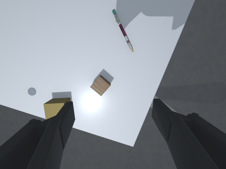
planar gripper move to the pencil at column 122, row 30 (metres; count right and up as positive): +0.037, +0.082
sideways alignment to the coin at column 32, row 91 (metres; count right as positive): -0.217
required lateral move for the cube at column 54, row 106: left
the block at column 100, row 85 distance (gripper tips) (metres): 0.200
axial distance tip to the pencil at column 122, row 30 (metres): 0.247
